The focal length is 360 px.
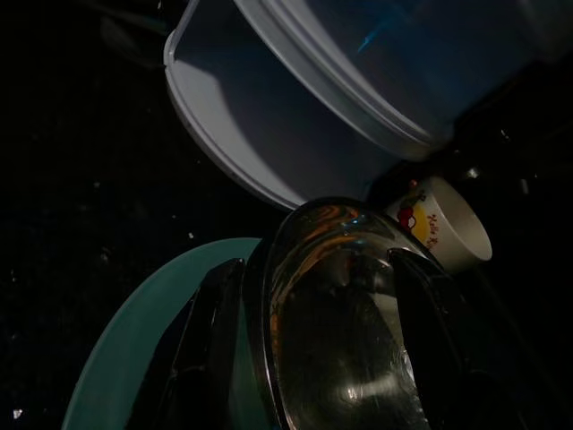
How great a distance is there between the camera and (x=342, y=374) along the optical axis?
0.161 meters

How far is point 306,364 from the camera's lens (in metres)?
0.154

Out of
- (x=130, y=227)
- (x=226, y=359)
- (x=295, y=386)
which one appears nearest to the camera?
(x=226, y=359)

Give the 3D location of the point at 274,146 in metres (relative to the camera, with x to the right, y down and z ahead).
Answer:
(-0.011, -0.057, 0.322)

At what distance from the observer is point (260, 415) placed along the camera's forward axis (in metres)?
0.088

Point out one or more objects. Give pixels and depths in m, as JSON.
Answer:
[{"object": "white cartoon-printed cup", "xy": [448, 225], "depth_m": 0.325}, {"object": "shiny steel bowl", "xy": [349, 313], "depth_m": 0.173}]

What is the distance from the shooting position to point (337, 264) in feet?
0.560

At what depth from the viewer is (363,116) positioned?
0.207 m

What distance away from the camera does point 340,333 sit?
0.558 feet

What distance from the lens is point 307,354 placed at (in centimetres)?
15.6

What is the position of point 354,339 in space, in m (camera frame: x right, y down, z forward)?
(0.032, 0.061, 0.171)

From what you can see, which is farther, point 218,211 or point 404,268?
point 218,211

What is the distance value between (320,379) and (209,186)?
0.176m

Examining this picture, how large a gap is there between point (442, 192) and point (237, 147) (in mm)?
226

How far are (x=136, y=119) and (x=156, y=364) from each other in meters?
0.239

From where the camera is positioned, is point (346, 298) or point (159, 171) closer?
point (346, 298)

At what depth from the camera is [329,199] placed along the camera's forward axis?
0.167 meters

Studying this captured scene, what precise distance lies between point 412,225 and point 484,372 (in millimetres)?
286
